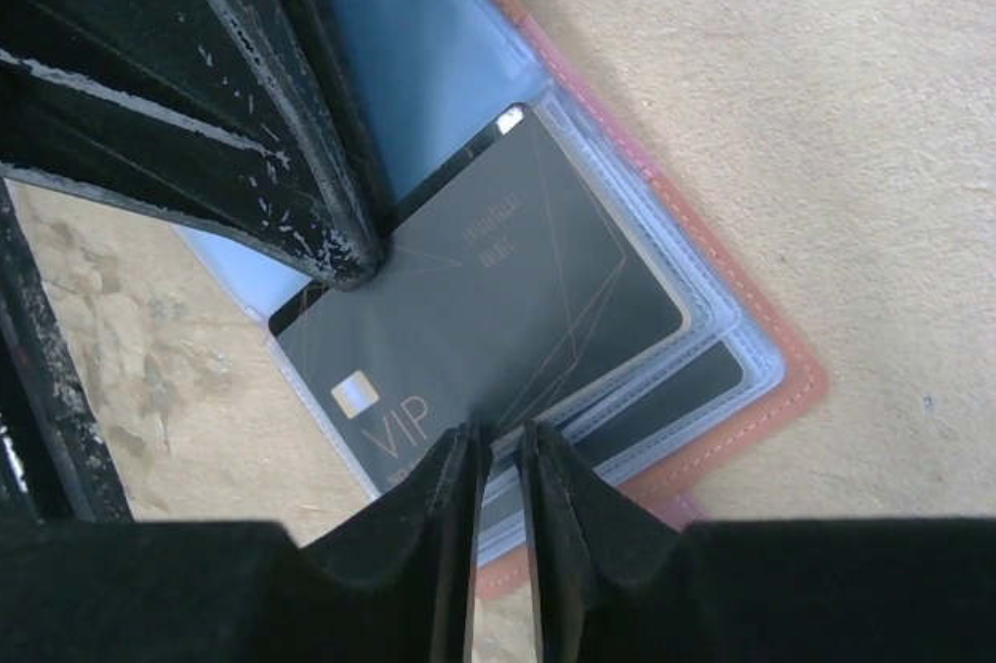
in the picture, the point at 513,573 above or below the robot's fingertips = below
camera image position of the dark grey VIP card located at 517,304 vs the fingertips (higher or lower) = higher
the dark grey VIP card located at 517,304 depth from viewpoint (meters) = 0.146
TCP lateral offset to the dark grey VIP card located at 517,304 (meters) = right by 0.003
